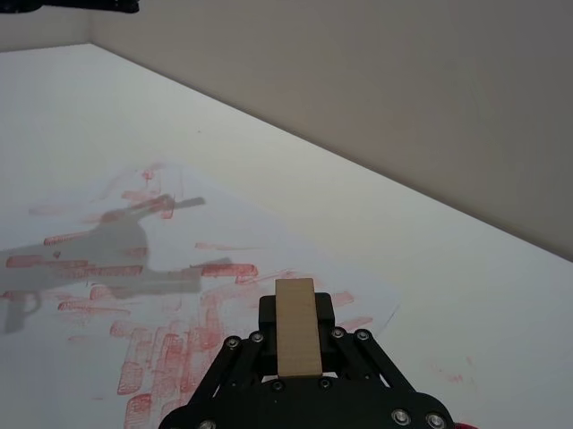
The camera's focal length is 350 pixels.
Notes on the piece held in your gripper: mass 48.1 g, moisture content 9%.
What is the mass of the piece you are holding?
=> The piece you are holding has a mass of 48.1 g.
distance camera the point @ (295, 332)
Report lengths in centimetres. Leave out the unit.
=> 13.9
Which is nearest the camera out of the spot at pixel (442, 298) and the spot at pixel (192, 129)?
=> spot at pixel (442, 298)
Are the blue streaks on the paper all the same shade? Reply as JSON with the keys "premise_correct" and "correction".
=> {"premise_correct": false, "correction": "The streaks on the paper are red, not blue."}
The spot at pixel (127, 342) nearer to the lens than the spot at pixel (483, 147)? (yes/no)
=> Yes
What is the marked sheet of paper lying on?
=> A white tabletop
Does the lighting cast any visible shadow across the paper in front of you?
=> Yes, a soft grey shadow falls across the left part of the paper.
